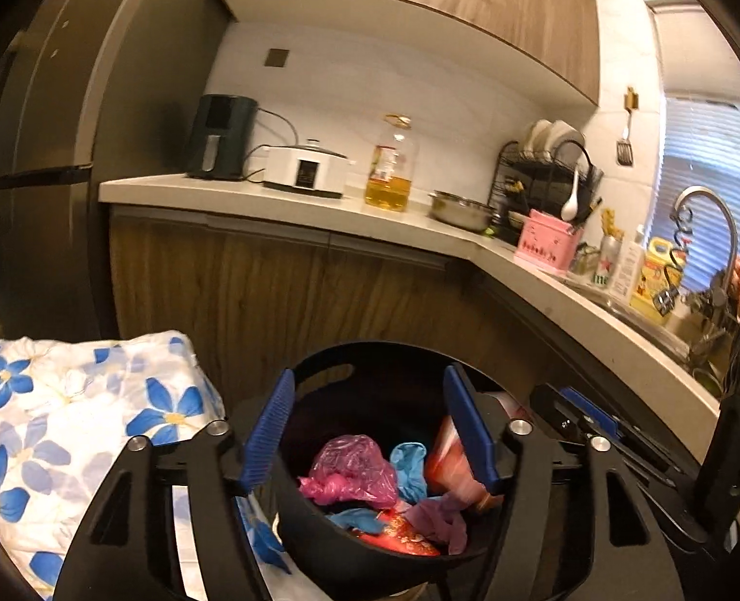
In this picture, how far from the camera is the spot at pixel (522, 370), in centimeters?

48.0

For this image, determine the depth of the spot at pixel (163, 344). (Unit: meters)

0.311

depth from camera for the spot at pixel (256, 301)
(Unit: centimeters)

68.4

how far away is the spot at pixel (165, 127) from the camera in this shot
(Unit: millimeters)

688

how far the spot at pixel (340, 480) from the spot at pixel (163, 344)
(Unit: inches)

10.8

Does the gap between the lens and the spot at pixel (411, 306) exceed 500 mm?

Yes.

